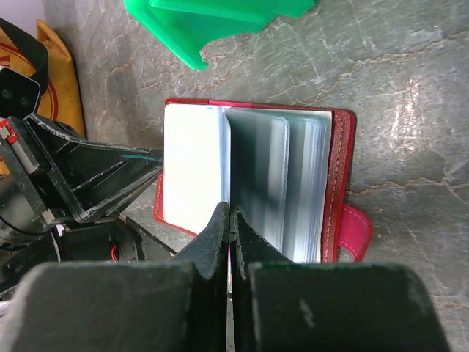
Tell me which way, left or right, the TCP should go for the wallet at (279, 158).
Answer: right
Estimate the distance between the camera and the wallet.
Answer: around 5.7 inches
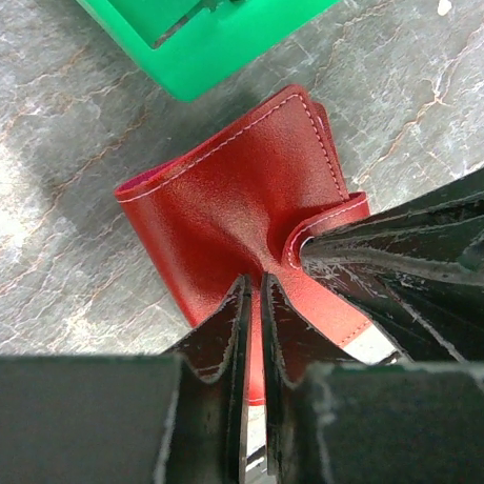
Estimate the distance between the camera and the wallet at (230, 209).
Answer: around 5.5 inches
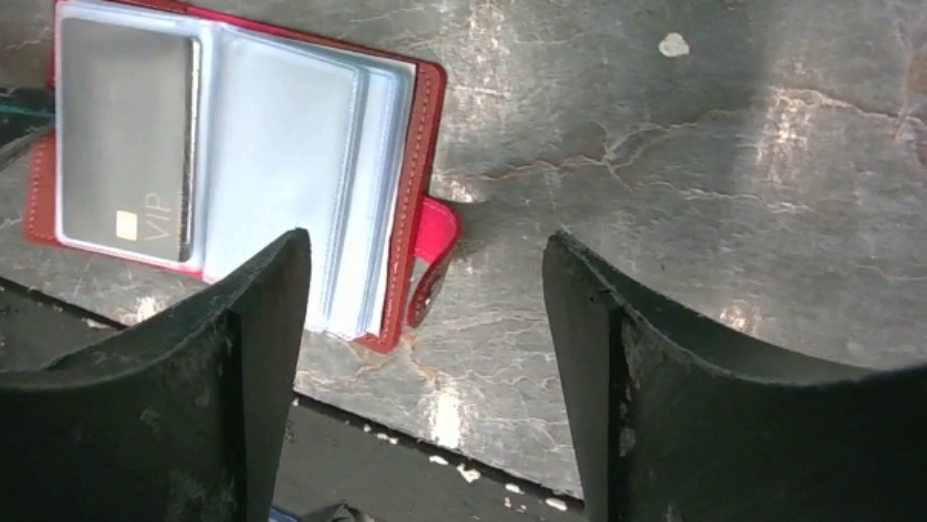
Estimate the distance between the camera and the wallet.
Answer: around 8.4 inches
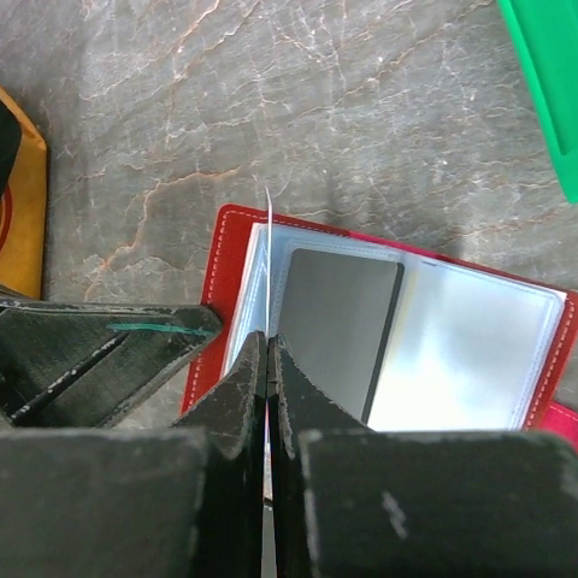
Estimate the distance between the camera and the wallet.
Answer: around 7.6 inches
